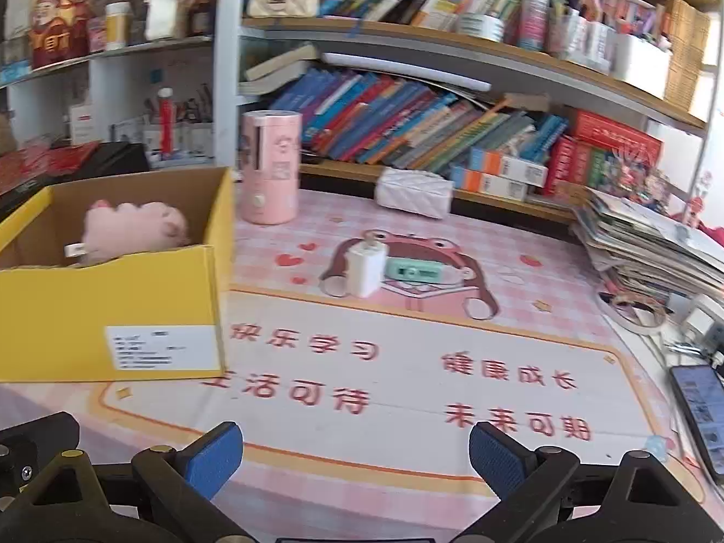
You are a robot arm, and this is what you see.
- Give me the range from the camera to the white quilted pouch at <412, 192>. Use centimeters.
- Approximately 63.0 cm.
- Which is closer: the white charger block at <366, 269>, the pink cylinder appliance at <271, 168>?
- The white charger block is the nearer one.
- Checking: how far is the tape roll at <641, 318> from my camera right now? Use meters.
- Around 0.463 m.
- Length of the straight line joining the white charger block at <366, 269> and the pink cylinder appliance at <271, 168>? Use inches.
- roughly 9.1 in
